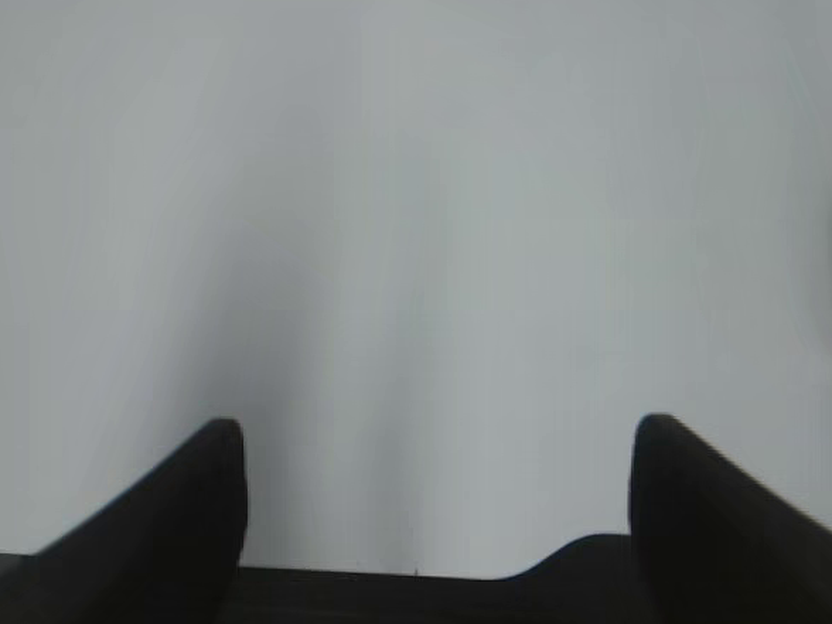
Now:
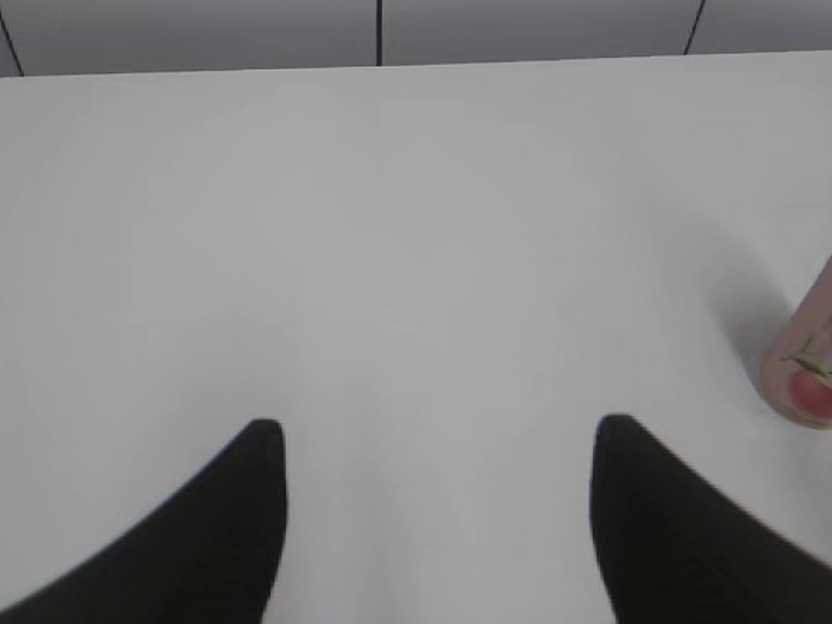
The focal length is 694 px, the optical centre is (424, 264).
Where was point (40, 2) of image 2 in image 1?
out of view
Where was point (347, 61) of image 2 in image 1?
out of view
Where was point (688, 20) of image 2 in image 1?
out of view
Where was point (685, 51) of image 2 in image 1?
out of view
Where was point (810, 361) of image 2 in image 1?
out of view
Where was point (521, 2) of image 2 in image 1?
out of view
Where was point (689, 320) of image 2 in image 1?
[802, 232]
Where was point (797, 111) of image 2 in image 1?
out of view
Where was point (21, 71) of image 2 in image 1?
out of view
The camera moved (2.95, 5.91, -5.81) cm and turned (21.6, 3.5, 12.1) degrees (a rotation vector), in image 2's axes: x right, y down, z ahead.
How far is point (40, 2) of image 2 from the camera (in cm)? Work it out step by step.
Match in image 1: out of view, so can't triangulate
Depth ≈ 72.1 cm
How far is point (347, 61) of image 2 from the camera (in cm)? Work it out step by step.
Match in image 1: out of view, so can't triangulate
Depth ≈ 80.0 cm
